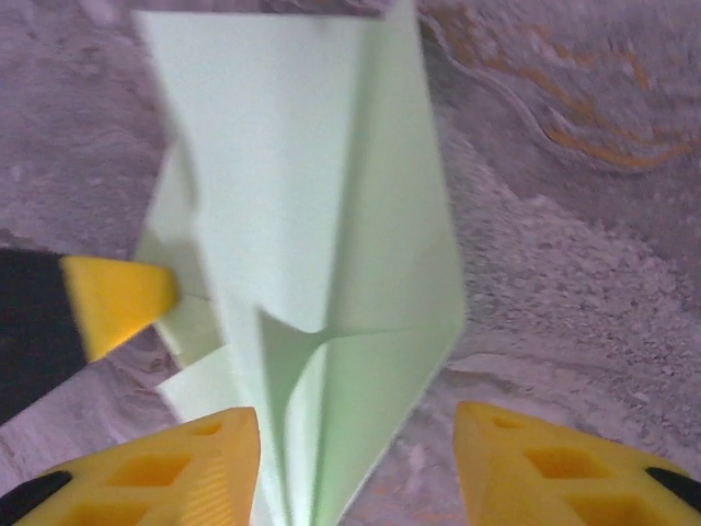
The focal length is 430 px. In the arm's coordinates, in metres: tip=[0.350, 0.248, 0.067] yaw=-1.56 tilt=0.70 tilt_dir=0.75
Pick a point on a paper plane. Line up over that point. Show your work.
Paper plane: pixel (329, 208)
Going straight down, the gripper lands at: (432, 380)
Gap right in the picture ≈ -0.033 m
Gap up in the picture ≈ 0.057 m
Picture right, in the arm's axes = (cos(yaw), sin(yaw)) = (cos(-1.56), sin(-1.56)) = (0.011, -1.000)
Picture up, in the arm's axes = (-sin(yaw), cos(yaw)) = (1.000, 0.011)
Move = gap right × picture right + gap up × picture up = -0.033 × (0.011, -1.000) + 0.057 × (1.000, 0.011) = (0.057, 0.034) m
Goal = tip + move = (0.350, 0.248) + (0.057, 0.034) = (0.407, 0.282) m
Length of the move = √(0.057² + 0.034²) = 0.066 m
Already lined up (within 0.02 m)? 0.066 ≥ 0.02, so no
